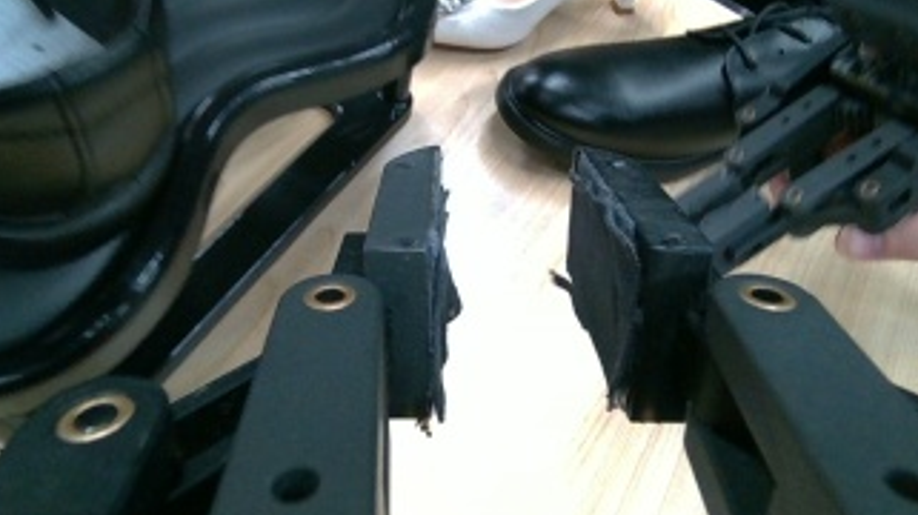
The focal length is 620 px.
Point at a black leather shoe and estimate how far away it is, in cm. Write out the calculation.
Pixel: (636, 98)
Edges: (664, 37), (691, 166)
Span in pixels = √((691 - 664)² + (166 - 37)²) = 132 px
True span ≈ 8.3 cm
Distance from the camera = focal length · true span / span in pixels = 620 · 8.3 / 132 = 39.0 cm
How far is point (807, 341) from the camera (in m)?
0.064
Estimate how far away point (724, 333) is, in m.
0.068
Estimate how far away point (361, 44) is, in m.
0.268
